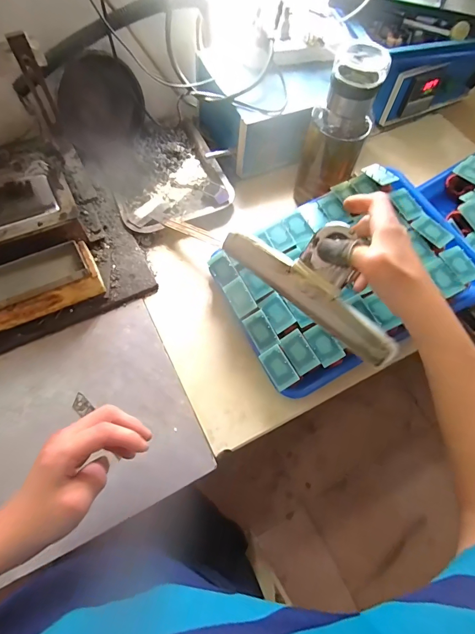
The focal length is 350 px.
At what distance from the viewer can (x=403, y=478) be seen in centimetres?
94.6

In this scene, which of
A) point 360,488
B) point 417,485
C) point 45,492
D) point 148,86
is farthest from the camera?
point 360,488

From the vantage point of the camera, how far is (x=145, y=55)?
548 millimetres

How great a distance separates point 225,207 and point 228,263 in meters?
0.146

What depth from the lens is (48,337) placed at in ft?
1.559

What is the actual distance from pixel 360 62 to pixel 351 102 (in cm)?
4.3

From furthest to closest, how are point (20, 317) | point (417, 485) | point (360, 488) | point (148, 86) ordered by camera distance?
point (360, 488)
point (417, 485)
point (148, 86)
point (20, 317)

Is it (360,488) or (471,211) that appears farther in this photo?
(360,488)

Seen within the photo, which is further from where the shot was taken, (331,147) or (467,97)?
(467,97)

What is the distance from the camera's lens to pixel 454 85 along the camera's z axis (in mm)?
683

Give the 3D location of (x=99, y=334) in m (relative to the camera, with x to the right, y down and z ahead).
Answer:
(-0.192, 0.024, 0.482)

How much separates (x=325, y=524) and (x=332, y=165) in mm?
1020

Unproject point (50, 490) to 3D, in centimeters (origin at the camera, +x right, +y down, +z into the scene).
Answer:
(-14.6, 13.6, 27.2)

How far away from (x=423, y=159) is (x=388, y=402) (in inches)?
25.92

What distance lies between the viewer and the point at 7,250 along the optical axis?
44.4 centimetres

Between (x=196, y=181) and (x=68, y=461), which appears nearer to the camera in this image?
(x=68, y=461)

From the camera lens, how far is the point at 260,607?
0.263m

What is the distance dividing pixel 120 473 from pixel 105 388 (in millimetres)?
105

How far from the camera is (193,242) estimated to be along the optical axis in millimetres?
557

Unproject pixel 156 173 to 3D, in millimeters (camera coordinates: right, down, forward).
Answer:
(-141, -250, 603)

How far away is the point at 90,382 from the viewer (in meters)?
0.449

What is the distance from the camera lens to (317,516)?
3.515 feet

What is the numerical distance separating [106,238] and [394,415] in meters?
0.896
